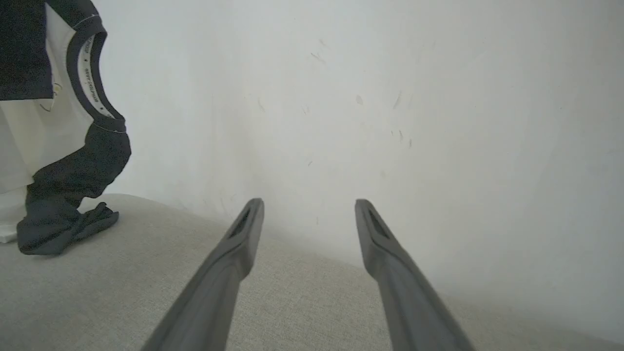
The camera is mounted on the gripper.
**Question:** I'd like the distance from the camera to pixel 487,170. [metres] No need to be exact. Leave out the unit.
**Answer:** 0.37

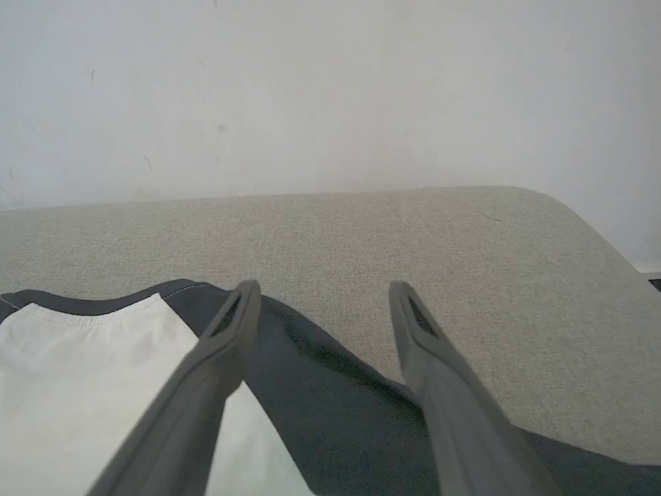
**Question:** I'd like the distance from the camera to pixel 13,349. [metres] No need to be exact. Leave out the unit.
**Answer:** 0.23

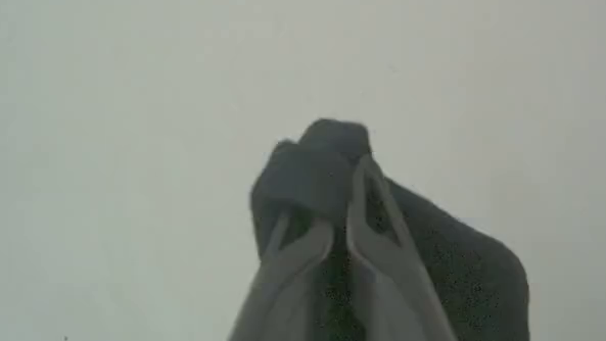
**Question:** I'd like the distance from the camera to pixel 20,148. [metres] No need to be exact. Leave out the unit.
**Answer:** 0.54

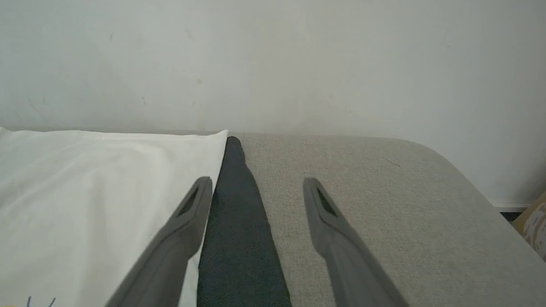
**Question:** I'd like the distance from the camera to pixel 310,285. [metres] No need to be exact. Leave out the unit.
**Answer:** 0.20

